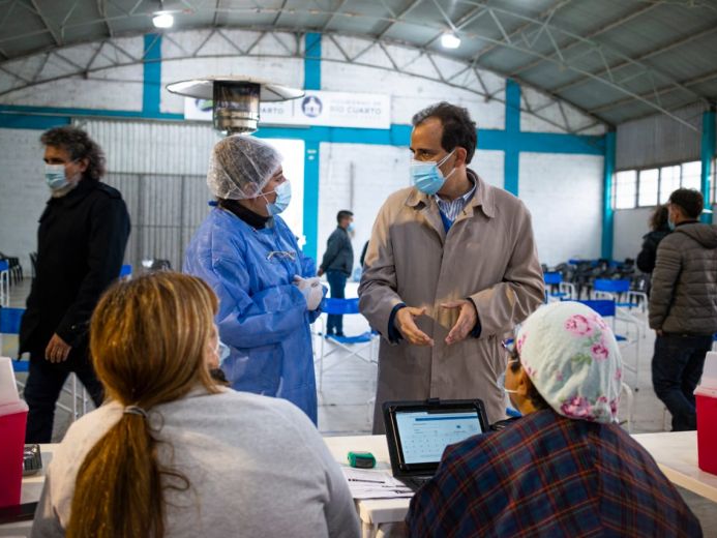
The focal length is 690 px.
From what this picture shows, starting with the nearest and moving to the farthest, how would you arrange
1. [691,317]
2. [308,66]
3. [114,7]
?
[691,317] → [114,7] → [308,66]

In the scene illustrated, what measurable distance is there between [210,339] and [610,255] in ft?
56.9

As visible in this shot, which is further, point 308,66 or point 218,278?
point 308,66

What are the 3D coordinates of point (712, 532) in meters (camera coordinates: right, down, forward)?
(1.61, 1.20, 3.16)

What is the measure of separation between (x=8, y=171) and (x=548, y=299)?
1181 cm

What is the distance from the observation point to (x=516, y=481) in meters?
1.17

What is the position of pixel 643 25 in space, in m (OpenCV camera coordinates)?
(4.87, -4.17, 11.88)

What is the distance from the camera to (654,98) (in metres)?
14.6

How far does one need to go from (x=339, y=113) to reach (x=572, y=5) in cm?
548

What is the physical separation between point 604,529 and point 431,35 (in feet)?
49.1

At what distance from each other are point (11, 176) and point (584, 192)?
13218 millimetres

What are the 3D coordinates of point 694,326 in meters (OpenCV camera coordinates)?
(1.83, 0.31, 3.79)

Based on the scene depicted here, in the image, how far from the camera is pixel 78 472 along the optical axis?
98 centimetres

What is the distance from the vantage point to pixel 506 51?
14.9 metres

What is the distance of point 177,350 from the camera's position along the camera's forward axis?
98cm

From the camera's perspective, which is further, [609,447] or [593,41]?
[593,41]

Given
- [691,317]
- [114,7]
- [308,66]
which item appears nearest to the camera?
[691,317]

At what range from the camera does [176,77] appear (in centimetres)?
1490

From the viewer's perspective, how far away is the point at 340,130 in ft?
50.8

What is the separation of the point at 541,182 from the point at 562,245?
65.0 inches

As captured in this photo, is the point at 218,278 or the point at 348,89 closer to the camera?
the point at 218,278

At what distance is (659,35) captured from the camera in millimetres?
12047

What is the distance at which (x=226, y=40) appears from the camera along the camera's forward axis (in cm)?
1499
